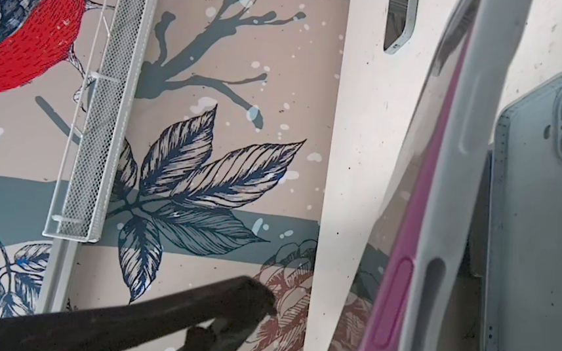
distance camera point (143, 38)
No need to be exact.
32 inches
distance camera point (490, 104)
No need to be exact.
3 inches
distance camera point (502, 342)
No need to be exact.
9 inches
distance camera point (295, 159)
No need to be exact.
34 inches
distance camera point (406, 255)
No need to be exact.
3 inches
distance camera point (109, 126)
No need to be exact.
31 inches
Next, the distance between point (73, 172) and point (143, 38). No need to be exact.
9 inches
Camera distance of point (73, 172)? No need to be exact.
30 inches
